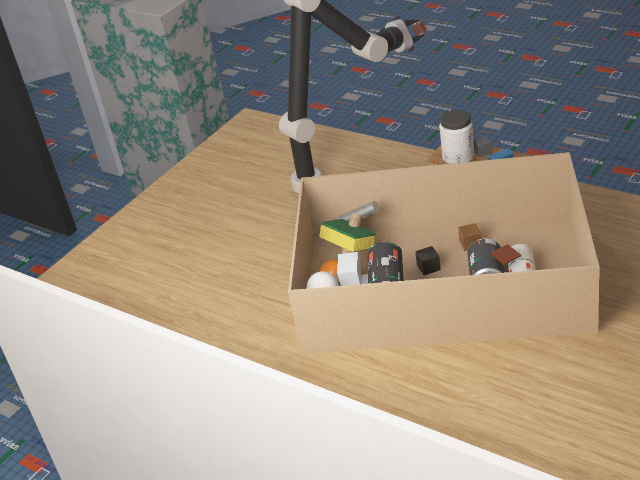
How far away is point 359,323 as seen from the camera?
2.076 metres

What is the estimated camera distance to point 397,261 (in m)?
2.107

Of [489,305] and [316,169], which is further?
[316,169]

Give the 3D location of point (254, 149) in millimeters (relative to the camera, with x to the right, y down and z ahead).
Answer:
(-178, -246, 2805)

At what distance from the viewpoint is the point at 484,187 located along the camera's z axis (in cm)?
233.6

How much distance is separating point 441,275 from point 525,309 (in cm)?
27.8

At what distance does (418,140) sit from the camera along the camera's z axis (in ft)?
13.886

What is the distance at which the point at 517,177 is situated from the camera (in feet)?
7.595

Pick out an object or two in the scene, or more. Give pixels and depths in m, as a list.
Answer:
- jar [456, 136]: 2.367 m
- tile [505, 254]: 2.171 m

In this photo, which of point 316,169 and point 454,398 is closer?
point 454,398

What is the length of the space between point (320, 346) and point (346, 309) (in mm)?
116

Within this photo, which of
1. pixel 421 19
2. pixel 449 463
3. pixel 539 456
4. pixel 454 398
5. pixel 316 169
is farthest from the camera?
pixel 421 19

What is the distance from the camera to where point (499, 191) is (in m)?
2.340

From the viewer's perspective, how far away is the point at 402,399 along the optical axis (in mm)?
1994

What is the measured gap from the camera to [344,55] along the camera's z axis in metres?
4.924

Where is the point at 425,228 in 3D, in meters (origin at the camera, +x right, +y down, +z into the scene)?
(0.246, -0.027, 2.408)

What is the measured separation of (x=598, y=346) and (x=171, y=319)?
91.3cm

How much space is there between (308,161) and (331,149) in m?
0.202
